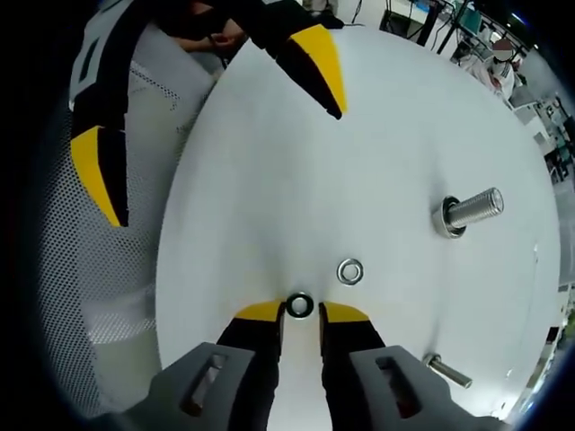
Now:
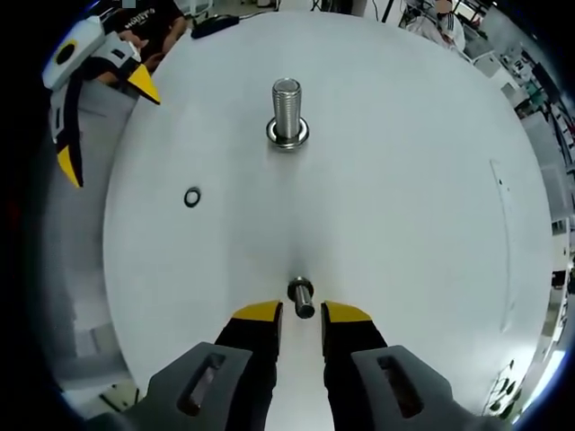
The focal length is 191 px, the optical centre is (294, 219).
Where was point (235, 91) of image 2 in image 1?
[385, 128]
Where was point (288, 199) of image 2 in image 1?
[438, 287]
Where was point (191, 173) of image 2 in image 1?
[344, 237]
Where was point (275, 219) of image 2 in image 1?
[426, 306]
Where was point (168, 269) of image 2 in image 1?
[292, 355]
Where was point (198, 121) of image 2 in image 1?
[344, 154]
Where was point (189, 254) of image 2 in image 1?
hidden
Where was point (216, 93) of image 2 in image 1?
[360, 120]
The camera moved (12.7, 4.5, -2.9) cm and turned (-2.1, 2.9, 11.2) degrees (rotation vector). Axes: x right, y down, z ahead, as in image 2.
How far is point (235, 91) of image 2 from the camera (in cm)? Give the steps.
Match in image 1: (385, 128)
Lens distortion: too large to triangulate
Depth by eye ~ 17.7 cm
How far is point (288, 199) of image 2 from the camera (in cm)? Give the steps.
Match in image 1: (438, 287)
Lens distortion: too large to triangulate
Depth by eye ~ 15.4 cm
